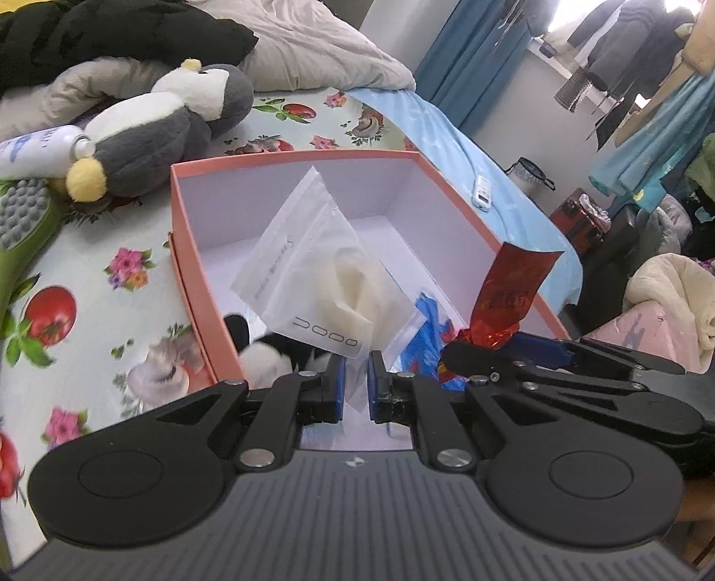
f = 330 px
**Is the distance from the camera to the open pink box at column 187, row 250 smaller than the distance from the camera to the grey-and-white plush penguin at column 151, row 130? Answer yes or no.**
Yes.

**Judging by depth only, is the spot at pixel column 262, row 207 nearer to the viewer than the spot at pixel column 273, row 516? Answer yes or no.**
No.

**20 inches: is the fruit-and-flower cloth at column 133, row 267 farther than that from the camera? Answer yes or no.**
No.

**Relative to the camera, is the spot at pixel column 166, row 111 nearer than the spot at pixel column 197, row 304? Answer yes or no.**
No.

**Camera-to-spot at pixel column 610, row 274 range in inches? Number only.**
51.2

